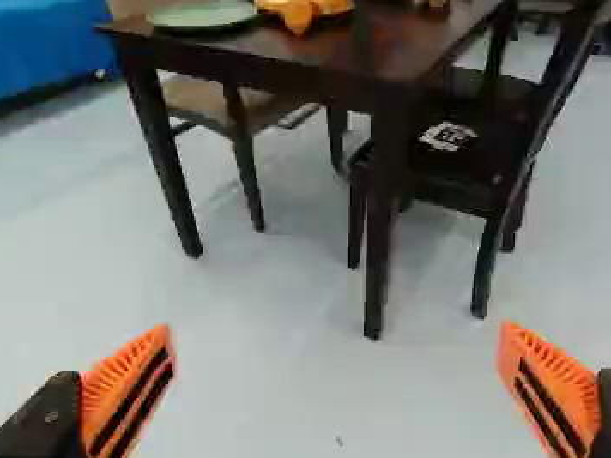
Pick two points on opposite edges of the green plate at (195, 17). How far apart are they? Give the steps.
Real size ≈ 24.5 cm
Opposite edges: (150, 20), (258, 13)
Size in the image = √((258 − 150)² + (20 − 13)²) = 108 px
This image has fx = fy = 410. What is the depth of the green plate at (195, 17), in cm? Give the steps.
Distance from the camera = focal length × real size ÷ size in the image = 410 × 24.5 ÷ 108 = 93.0 cm
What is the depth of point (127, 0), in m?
1.30
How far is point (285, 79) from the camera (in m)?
0.77
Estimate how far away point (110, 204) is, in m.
1.62
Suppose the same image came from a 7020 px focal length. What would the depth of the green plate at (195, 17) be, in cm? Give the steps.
Distance from the camera = focal length × real size ÷ size in the image = 7020 × 24.5 ÷ 108 = 1592.5 cm
